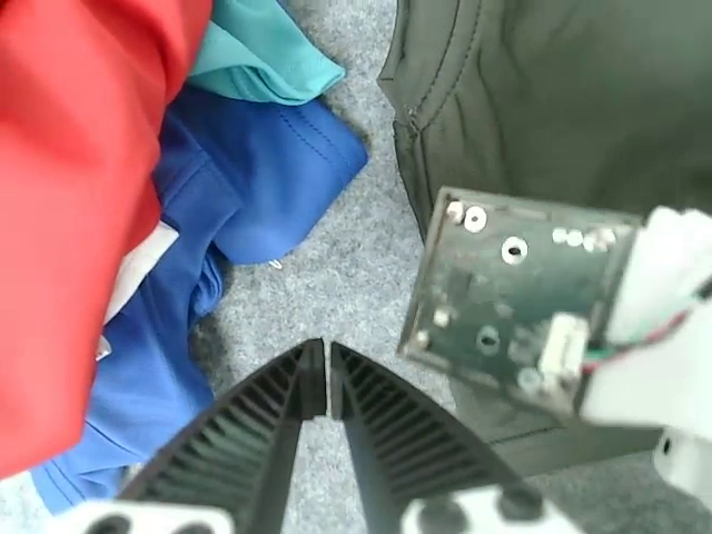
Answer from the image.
**Question:** Tell me which of the white label near [139, 268] and the circuit board near [506, 302] sits nearer to the lens.
**Answer:** In the depth comparison of the white label near [139, 268] and the circuit board near [506, 302], the closer one is the circuit board.

**Question:** Tell me which of the point at [695, 367] and the blue shirt near [261, 167] sits nearer to the lens.
**Answer:** In the depth comparison of the point at [695, 367] and the blue shirt near [261, 167], the closer one is the point at [695, 367].

**Question:** Let me know whether the point at [293, 293] is farther from the camera than 100 mm.
**Answer:** yes

**Question:** At what distance from the camera does the point at [444, 96] appear?
**Answer:** The distance from the camera to the point at [444, 96] comes out to 204 mm.

**Question:** is the point at [134, 415] further away than 100 mm from cam
**Answer:** yes

**Question:** From the camera, how far is the point at [156, 335]?
**Answer:** Seen from the camera, the point at [156, 335] lies at a depth of 193 mm.

**Question:** Not the pixel distance, the real one: how far is the circuit board near [506, 302] from the white label near [139, 268]?
**Answer:** The real-world distance between the circuit board near [506, 302] and the white label near [139, 268] is approximately 139 mm.

